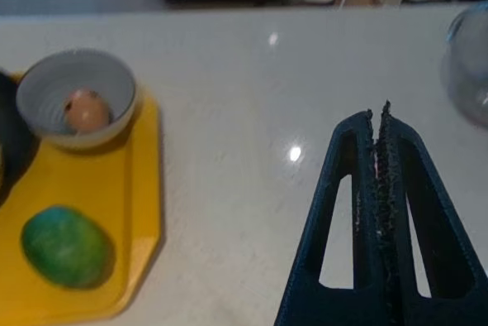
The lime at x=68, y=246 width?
~8.2 cm
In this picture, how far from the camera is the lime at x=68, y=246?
~45.5 cm
